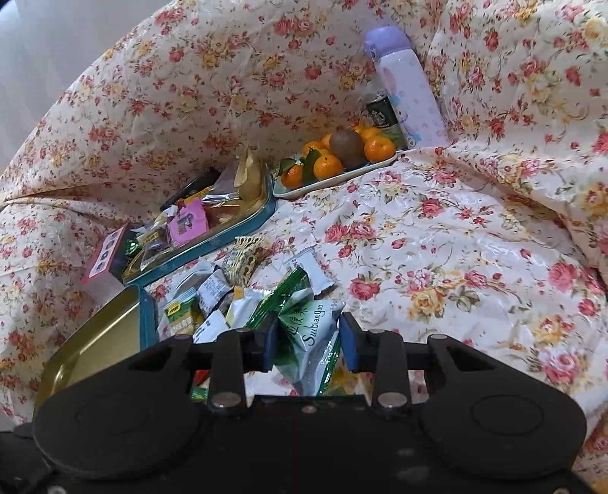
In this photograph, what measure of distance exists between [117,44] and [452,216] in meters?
0.584

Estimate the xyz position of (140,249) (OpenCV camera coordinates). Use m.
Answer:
(-0.306, 0.000, 0.443)

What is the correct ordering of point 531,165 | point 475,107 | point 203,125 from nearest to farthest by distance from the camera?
1. point 531,165
2. point 475,107
3. point 203,125

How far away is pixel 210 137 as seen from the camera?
460 millimetres

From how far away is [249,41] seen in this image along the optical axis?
0.337 m

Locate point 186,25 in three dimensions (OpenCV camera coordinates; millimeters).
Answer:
(-193, -346, 305)

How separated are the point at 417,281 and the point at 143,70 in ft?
1.637

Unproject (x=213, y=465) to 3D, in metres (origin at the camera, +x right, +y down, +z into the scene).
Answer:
(-0.017, 0.038, 0.037)

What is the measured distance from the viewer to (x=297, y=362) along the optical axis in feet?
0.415

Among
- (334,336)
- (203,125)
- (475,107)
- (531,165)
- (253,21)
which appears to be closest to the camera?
(334,336)

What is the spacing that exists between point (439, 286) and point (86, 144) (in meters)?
0.607

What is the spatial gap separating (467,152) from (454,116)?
12.1cm

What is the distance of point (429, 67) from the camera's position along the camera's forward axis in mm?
331

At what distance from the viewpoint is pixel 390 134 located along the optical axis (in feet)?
1.301

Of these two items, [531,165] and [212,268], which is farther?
[212,268]

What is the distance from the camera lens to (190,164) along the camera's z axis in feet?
1.643

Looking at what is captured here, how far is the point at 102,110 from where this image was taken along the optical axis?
1.181 ft

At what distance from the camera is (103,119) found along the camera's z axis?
0.370m

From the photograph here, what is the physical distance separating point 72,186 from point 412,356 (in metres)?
0.672

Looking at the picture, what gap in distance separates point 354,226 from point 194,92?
0.341m

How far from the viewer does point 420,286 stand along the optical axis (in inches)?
8.71

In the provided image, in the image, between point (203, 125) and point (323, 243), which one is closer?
point (323, 243)

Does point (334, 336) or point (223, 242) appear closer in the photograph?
point (334, 336)
